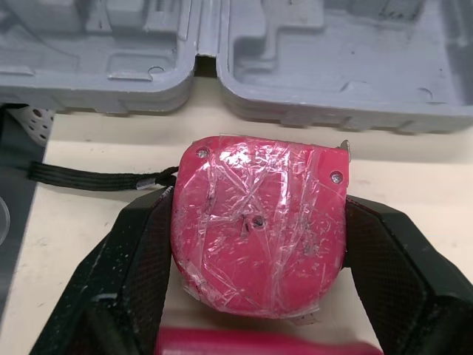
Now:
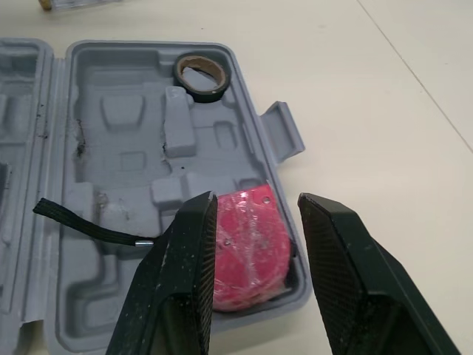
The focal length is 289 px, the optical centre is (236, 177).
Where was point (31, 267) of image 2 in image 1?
[203, 10]
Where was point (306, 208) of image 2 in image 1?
on the gripper
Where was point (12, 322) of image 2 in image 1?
[189, 48]
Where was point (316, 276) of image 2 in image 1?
on the gripper
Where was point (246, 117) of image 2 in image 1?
out of view
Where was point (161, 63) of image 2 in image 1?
out of view
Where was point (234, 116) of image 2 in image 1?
out of view
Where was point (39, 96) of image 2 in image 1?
out of view
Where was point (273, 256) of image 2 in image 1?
moved
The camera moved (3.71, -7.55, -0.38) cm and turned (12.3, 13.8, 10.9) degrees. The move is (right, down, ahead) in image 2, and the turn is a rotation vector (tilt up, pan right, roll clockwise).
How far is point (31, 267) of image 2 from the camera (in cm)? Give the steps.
Match in image 1: (203, 10)
Lens distortion: small
Corrected for the turn = (203, 10) rotated by (-12.3, -13.8, -10.9) degrees = (111, 92)
Shift in y = 92 - 267 = -175 px
Pixels from centre = 92 - 177 = -85 px
Depth = (focal length × move down - pixels from centre × move ahead) / shift = (289 × (-7.55) - (-85) × (-0.38)) / (-175) = (-2181.95 - 32.3) / (-175) = -2214.25 / (-175) = 12.7 cm
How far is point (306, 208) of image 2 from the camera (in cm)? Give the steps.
Match in image 1: it moves with the camera, so can't triangulate
Depth by eye ≈ 9.2 cm
